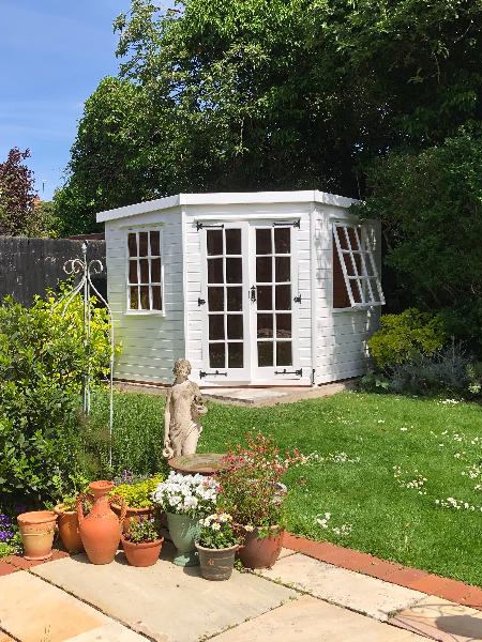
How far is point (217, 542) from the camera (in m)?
3.705
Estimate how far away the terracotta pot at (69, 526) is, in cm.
416.4
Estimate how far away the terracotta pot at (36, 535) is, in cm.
405.1
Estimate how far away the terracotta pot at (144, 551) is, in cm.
389.6
